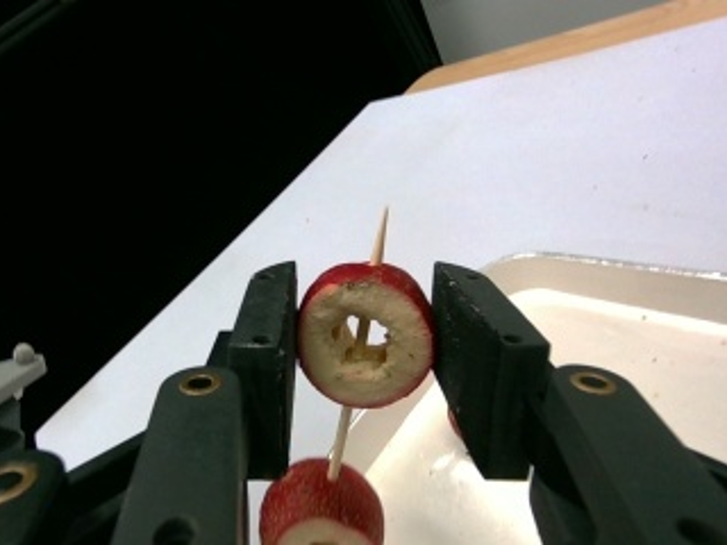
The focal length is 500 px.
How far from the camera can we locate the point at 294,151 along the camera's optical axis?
4.103 ft

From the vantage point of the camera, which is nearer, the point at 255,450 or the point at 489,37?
the point at 255,450

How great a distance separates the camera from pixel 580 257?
0.709 feet

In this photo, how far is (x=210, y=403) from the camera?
2.50 inches

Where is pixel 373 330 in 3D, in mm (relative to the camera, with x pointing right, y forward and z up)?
(5, 286, -33)

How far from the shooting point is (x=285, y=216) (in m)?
0.489

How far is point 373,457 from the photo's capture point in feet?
0.710

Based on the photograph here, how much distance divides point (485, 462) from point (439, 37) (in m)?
1.803

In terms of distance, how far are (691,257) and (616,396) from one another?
6.93 inches

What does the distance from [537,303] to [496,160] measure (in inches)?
5.83

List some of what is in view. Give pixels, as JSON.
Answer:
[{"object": "fruit ring", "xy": [364, 334]}]

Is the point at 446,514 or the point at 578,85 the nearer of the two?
the point at 446,514

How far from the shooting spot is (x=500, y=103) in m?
0.407

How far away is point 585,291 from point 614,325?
0.069 ft

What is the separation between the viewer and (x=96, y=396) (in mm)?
422

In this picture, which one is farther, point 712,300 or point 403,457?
point 403,457

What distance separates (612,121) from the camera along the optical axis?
30.8 cm

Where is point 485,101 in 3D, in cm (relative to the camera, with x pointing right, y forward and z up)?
(10.2, 43.0, 14.6)
